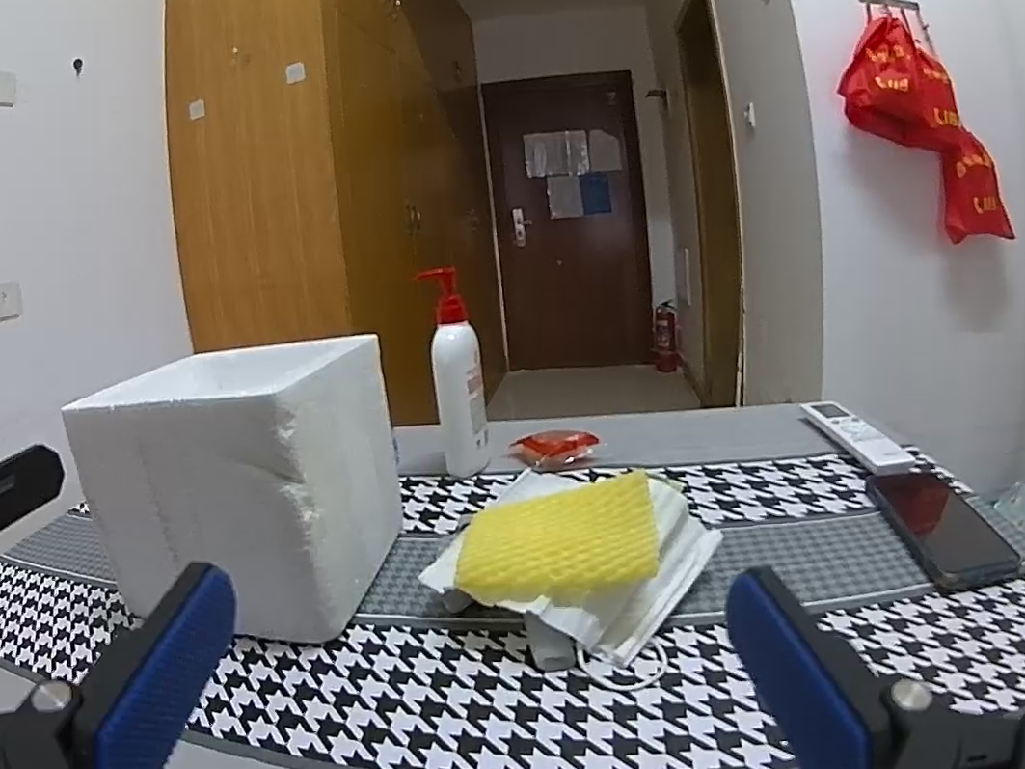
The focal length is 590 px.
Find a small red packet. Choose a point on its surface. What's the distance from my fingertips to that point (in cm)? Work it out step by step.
Where the fingertips would meet: pixel (484, 561), depth ≈ 12.9 cm
Small red packet: pixel (551, 449), depth ≈ 56.8 cm
Forward = object depth - fingertip depth = 56.8 - 12.9 = 43.9 cm
Right of the fingertips ≈ 6.8 cm
Down from the fingertips ≈ 1.3 cm
Straight-line distance = √(forward² + right² + down²) = √(43.9² + 6.8² + 1.3²) = 44.4 cm
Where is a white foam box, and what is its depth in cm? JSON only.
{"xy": [250, 462], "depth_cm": 30.7}
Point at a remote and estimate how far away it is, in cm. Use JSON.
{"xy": [850, 431], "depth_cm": 50.7}
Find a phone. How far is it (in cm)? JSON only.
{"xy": [952, 540], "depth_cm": 30.8}
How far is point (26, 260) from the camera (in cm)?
109.4
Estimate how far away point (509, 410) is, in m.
3.353
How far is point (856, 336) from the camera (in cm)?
128.2
